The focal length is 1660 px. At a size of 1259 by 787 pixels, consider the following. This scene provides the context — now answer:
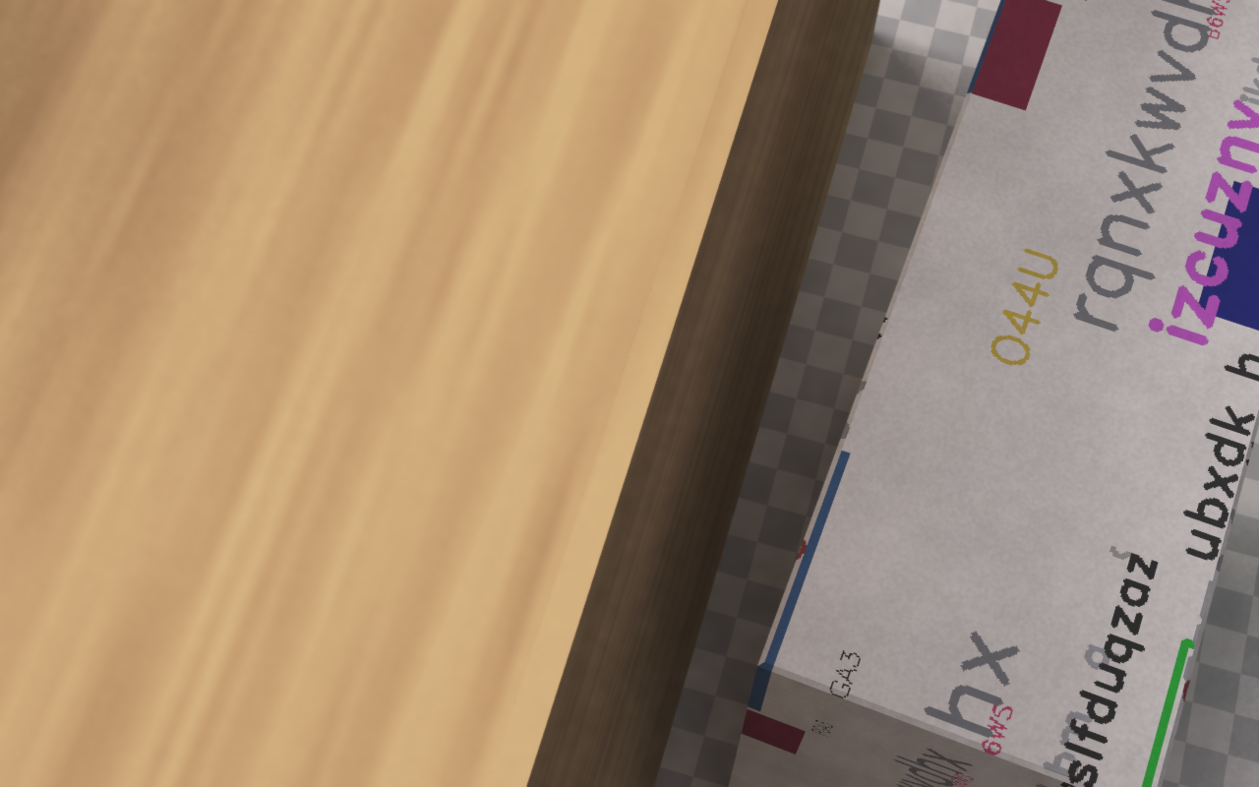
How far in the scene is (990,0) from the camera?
546 mm

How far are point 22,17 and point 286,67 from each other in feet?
0.12

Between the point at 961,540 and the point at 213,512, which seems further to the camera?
the point at 961,540

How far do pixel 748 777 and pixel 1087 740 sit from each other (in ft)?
0.35

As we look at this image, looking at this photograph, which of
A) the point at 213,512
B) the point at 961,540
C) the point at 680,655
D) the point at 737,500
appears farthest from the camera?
the point at 737,500

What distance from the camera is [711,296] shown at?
236 millimetres

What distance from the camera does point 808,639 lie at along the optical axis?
9.74 inches

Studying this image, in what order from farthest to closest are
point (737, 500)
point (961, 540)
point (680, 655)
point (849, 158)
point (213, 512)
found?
point (849, 158) > point (737, 500) > point (680, 655) > point (961, 540) > point (213, 512)

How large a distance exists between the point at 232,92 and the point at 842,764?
15.6 centimetres

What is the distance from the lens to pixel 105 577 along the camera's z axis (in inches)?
7.43

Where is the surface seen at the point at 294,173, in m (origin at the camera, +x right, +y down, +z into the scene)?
(-0.042, -0.028, 0.208)

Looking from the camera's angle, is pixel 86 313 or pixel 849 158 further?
pixel 849 158

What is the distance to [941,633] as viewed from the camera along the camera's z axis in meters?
0.25

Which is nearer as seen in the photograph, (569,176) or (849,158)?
(569,176)

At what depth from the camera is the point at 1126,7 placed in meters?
0.29

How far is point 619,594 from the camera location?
0.725ft

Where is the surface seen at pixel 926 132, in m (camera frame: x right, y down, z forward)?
(0.094, -0.083, 0.528)

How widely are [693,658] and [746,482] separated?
0.179 feet

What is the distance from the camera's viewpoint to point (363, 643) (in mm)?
185

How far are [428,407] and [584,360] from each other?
19 millimetres

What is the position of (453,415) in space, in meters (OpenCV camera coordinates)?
(-0.021, 0.003, 0.195)

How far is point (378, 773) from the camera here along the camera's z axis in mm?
180

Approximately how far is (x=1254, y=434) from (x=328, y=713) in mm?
154
